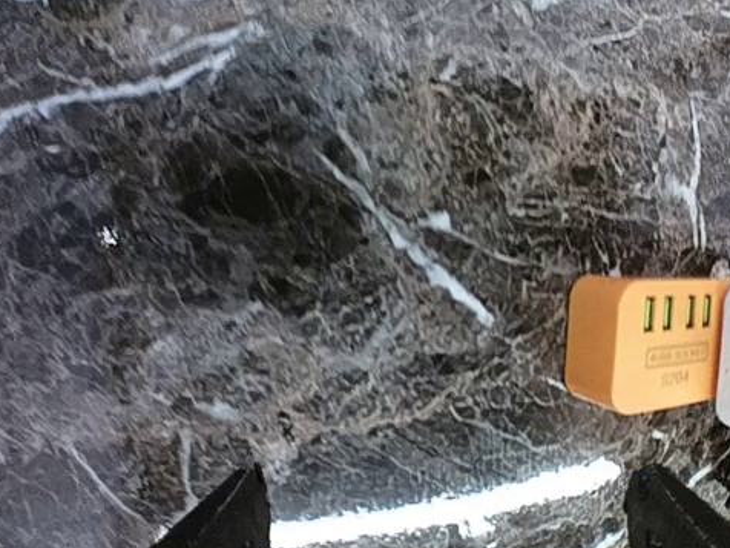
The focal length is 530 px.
Does a leftward nudge carry the orange socket strip away from the centre or toward the centre of the image?
=> toward the centre
Compared with panning right, does panning the camera left carry less or more chance of the orange socket strip blocking the middle of the view?
=> less
